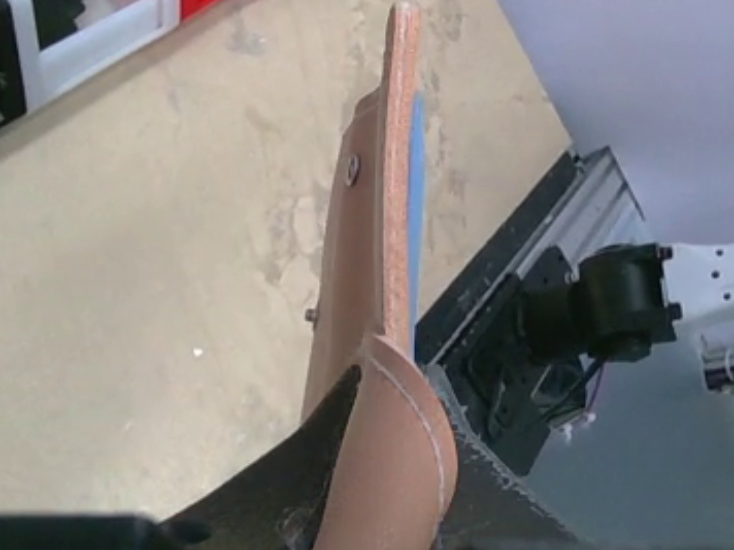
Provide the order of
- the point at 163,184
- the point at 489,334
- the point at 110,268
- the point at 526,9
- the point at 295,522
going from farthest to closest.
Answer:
1. the point at 526,9
2. the point at 489,334
3. the point at 163,184
4. the point at 110,268
5. the point at 295,522

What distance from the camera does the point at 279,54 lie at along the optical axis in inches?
23.62

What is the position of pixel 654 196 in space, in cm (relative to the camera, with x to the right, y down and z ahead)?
(33.4, -9.1, 90.1)

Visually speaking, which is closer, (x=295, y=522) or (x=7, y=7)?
(x=295, y=522)

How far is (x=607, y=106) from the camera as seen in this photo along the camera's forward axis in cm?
87.4

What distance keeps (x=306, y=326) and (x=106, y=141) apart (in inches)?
6.88

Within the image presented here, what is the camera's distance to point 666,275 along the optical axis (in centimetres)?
59.3

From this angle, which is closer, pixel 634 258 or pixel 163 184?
pixel 163 184

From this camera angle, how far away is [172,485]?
46.5cm

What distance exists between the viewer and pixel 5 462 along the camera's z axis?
40.9 cm

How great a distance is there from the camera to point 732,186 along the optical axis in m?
0.844

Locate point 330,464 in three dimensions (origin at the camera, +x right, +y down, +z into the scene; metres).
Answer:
(-0.004, 0.022, 0.096)

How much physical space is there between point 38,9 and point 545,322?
0.446 metres

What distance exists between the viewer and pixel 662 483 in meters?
0.815

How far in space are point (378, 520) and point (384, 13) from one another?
0.667 metres

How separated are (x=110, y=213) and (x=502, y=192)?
1.297ft

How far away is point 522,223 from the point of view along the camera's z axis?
30.11 inches

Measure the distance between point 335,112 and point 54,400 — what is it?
30.5 centimetres

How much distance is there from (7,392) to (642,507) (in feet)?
1.978

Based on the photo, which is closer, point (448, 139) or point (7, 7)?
point (7, 7)

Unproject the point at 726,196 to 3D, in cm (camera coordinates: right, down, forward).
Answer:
(39.9, -8.7, 85.3)

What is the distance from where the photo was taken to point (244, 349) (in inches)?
20.39

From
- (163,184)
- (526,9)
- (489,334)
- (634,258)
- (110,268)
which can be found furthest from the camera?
(526,9)
